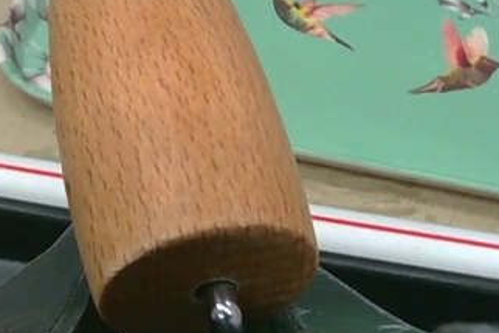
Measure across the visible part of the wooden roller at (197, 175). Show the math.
Physical size ~ 2.9 cm
Edges: (71, 211), (290, 150)
Size in pixels = sqrt((290 - 71)**2 + (211 - 150)**2) = 227 px
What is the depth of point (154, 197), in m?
0.077
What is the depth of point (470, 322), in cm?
25.7
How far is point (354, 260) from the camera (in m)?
0.254
